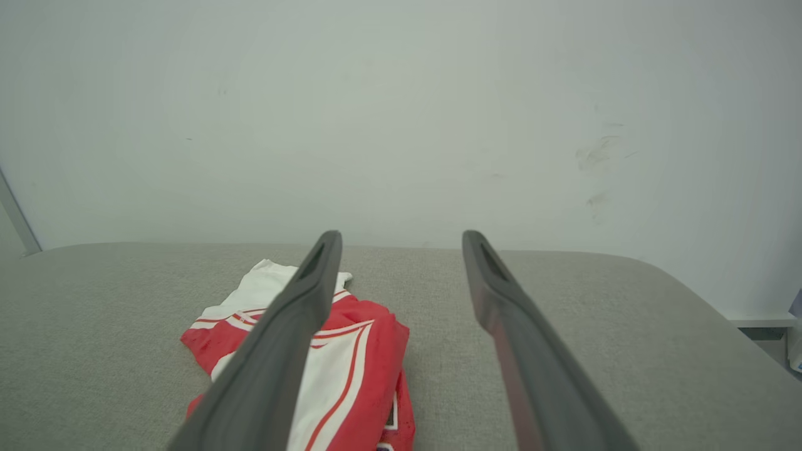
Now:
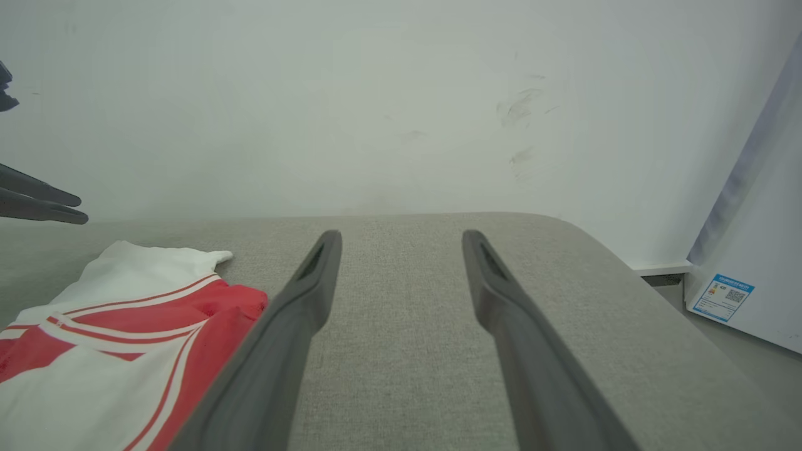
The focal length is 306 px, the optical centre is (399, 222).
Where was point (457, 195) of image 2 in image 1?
[534, 234]
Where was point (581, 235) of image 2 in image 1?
[669, 278]
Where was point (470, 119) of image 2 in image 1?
[549, 164]
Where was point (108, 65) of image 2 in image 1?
[249, 121]
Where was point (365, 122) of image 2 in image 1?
[450, 167]
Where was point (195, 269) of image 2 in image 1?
hidden
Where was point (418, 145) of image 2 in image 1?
[498, 187]
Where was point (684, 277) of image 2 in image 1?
[787, 332]
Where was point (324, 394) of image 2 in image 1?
[447, 393]
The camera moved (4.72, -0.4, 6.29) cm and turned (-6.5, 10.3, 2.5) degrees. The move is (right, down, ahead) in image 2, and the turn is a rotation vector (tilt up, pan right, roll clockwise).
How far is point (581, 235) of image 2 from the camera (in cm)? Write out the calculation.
In image 1: (669, 278)
Lens distortion: too large to triangulate
Depth ≈ 40.0 cm
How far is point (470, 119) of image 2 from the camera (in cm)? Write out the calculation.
In image 1: (549, 164)
Lens distortion: small
Corrected for the turn = (549, 164) rotated by (6.5, -10.3, -2.5) degrees = (486, 127)
Shift in x = 486 − 470 = 16 px
Pixels from centre = 486 − 399 = 87 px
Depth = (focal length × move right − pixels from centre × move ahead) / shift = (306 × 4.72 − 87 × 6.29) / 16 = (1444.32 − 547.23) / 16 = 897.09 / 16 = 56.1 cm
